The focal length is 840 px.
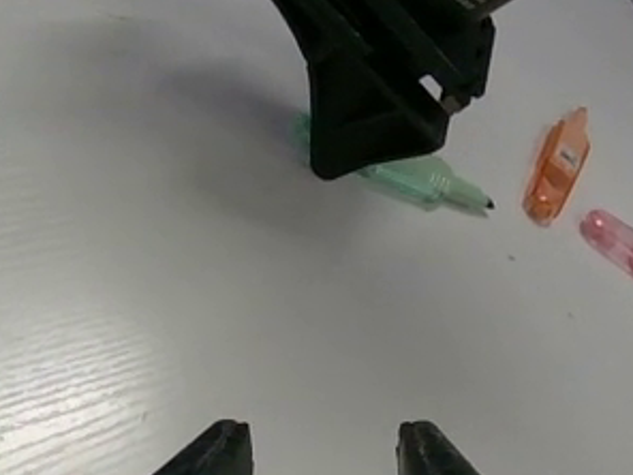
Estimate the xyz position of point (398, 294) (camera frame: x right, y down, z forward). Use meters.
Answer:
(0.039, 0.027, 0.393)

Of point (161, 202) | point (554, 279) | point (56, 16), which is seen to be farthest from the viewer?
point (554, 279)

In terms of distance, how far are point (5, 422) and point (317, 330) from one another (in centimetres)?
13.5

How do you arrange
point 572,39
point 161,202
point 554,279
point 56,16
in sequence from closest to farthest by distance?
point 161,202 < point 56,16 < point 554,279 < point 572,39

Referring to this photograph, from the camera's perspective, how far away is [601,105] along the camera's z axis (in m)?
0.57

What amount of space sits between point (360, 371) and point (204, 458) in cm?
24.6

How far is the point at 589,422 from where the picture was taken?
40.8cm

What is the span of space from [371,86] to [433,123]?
30 mm

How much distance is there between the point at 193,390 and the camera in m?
0.32

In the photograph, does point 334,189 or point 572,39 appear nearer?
point 334,189

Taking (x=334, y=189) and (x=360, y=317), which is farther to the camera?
(x=334, y=189)

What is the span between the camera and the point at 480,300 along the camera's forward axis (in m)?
0.42

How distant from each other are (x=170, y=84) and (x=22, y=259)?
12.0 cm

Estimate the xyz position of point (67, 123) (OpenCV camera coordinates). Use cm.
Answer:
(-10.2, -4.6, 35.7)

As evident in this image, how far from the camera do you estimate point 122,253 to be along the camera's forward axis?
335 millimetres

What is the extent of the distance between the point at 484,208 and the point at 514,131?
78mm

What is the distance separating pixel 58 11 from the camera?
0.39m

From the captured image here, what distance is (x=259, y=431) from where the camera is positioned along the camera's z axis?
32.0cm

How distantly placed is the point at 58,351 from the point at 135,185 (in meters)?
0.09

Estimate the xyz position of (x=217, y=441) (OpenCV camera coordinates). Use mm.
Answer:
(-15, 31, 126)

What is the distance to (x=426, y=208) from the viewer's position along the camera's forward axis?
43.5 centimetres

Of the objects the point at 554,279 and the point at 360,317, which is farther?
the point at 554,279

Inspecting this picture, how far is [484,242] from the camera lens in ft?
1.45
